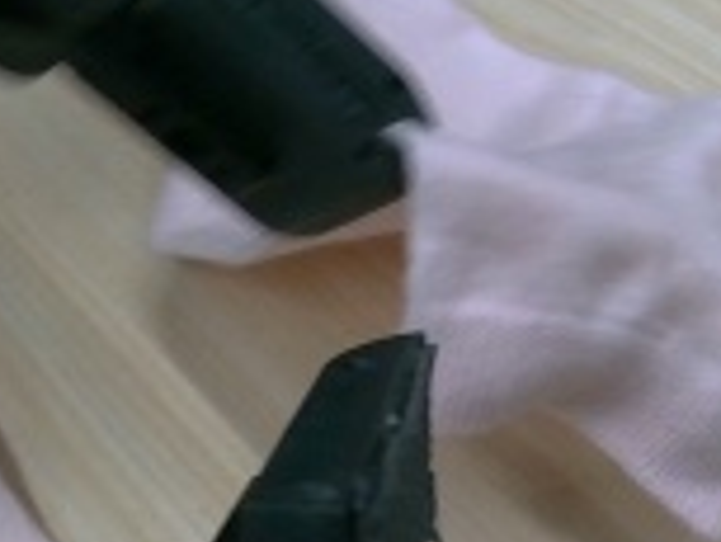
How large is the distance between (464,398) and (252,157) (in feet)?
0.137

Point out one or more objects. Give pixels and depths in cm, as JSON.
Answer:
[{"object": "held sock", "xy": [610, 261], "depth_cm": 14.0}]

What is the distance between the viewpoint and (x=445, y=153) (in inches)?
5.19

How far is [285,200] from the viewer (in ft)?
0.449

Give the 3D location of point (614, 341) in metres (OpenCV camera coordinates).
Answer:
(0.036, 0.010, 0.142)

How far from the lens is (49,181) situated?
0.225m

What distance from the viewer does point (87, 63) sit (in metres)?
0.127

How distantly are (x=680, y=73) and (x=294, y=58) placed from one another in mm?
115

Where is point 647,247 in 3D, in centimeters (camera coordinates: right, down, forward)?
(4.1, -0.3, 14.1)

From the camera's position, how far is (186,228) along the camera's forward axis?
20.9 centimetres

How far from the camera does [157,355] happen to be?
0.642 ft

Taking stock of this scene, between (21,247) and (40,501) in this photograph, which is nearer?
(40,501)

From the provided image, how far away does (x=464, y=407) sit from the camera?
0.460 feet

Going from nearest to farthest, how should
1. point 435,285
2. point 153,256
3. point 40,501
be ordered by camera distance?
point 435,285
point 40,501
point 153,256

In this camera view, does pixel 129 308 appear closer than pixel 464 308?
No

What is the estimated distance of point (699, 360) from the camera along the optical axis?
0.143 m

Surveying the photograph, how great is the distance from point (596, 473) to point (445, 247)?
0.192ft
